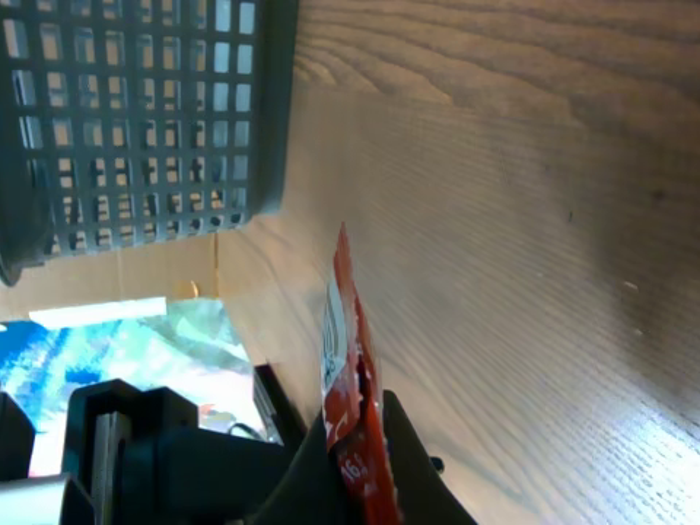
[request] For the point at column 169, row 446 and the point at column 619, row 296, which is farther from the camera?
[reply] the point at column 619, row 296
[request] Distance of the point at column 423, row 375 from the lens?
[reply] 31.7 cm
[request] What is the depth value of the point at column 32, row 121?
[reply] 38.9 cm
